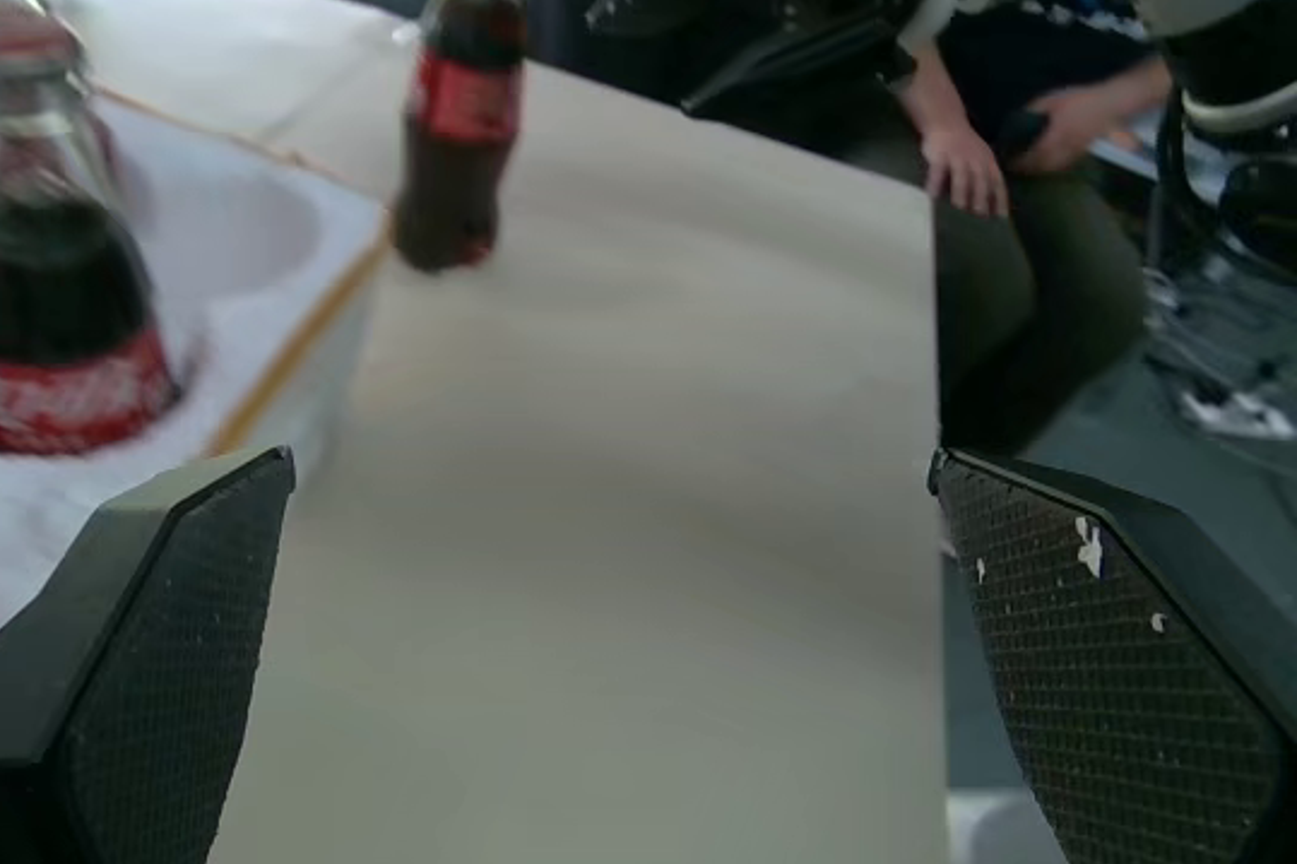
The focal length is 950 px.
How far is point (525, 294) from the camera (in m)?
0.477
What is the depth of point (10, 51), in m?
0.183
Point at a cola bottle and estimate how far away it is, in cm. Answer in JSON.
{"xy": [465, 95], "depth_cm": 41.8}
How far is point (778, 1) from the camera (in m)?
0.367
